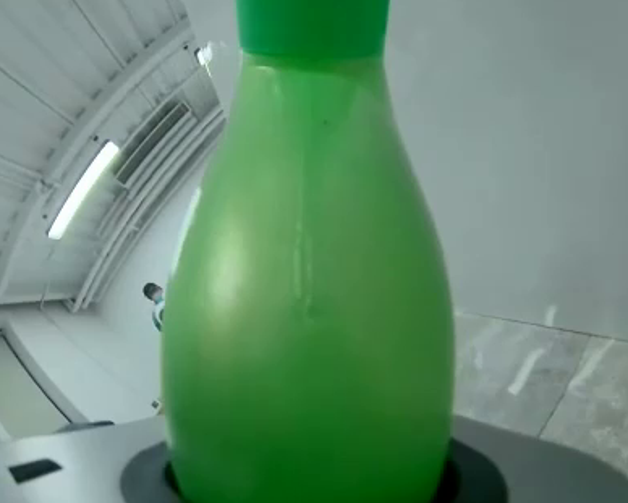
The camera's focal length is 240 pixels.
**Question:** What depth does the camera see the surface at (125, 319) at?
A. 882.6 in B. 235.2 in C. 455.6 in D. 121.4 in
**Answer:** D

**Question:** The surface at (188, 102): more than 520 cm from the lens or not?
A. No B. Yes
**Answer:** A

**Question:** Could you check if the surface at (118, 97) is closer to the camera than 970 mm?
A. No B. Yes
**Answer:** A

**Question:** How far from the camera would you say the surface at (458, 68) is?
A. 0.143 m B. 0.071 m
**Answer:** A

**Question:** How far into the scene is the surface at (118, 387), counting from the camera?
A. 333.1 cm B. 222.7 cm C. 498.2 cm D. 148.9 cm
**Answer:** B

